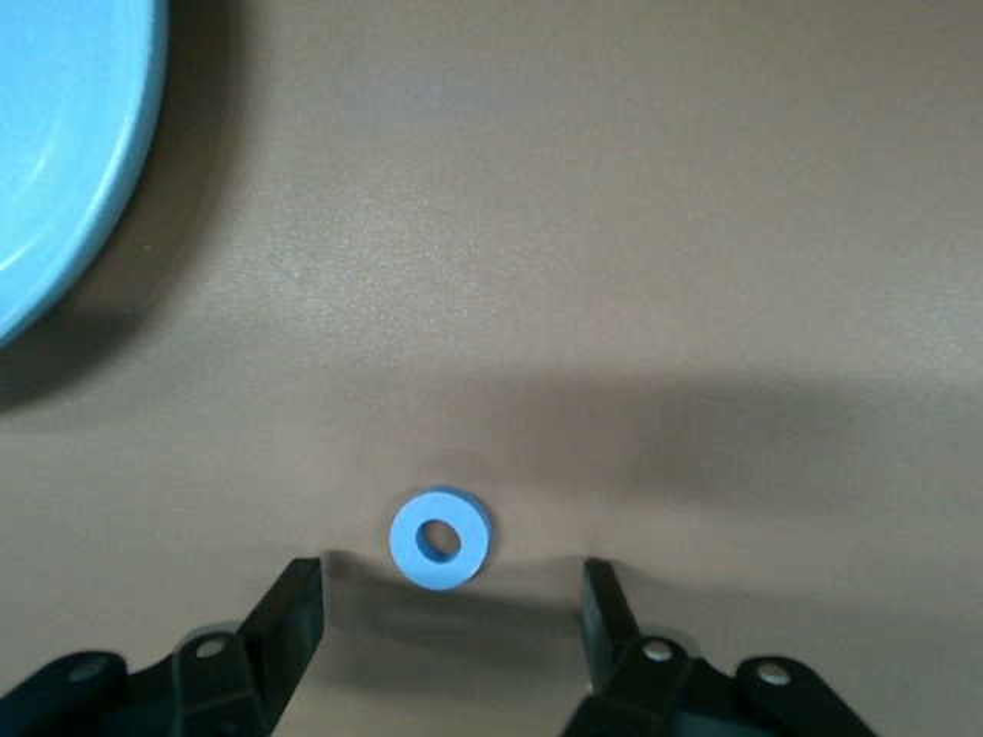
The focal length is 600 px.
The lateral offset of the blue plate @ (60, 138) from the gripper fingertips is 4in left.
